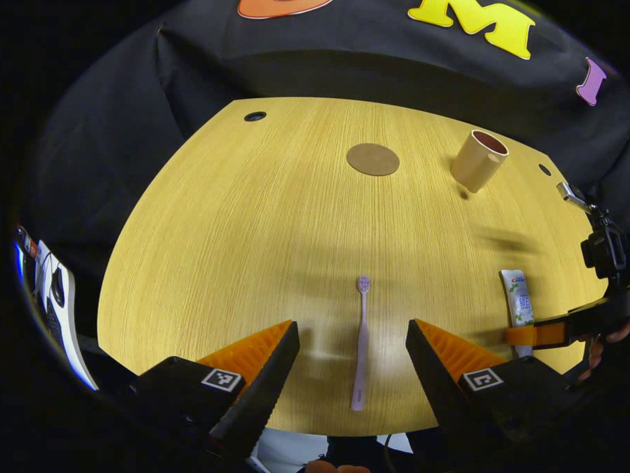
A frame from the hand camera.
Input: So how far is the beige cup seen at (x=478, y=161) from the wooden desktop seen at (x=247, y=226)?
A: 36.0 centimeters
B: 22.8 centimeters
Output: A
Input: distance from camera to the pale pink toothbrush seen at (x=363, y=344)?
A: 40.8 centimeters
B: 19.3 centimeters
Output: B
Input: Measure the straight-line distance from the surface at (x=233, y=90) to the pale pink toothbrush seen at (x=363, y=344).
A: 54.0 centimeters
B: 82.9 centimeters
Output: B
Input: Compute the depth of the surface at (x=186, y=346) in camera coordinates.
A: 12.6 centimeters
B: 19.4 centimeters
Output: B
